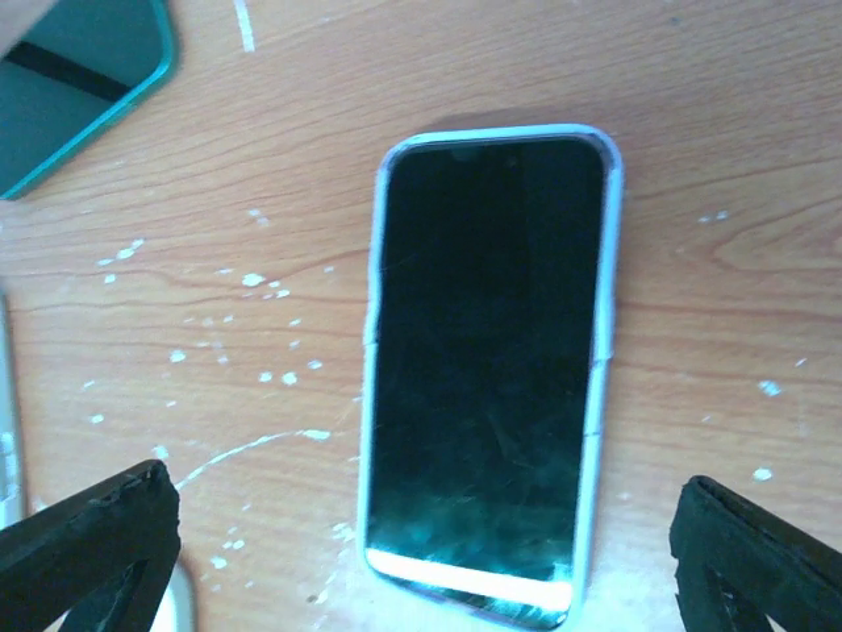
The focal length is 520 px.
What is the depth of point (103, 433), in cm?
25.4
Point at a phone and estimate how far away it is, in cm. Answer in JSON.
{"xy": [484, 362], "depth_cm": 15.6}
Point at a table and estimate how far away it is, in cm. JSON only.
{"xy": [737, 198], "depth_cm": 13.8}
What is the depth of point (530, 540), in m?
0.151
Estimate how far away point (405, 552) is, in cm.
17.0
